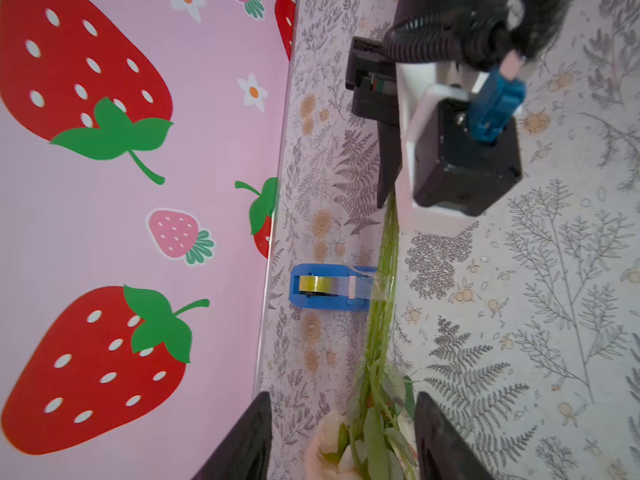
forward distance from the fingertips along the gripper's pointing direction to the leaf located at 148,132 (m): 0.322
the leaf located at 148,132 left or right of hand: left
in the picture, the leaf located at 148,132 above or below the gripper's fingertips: above
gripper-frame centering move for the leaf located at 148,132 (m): 0.262 left / 0.056 up
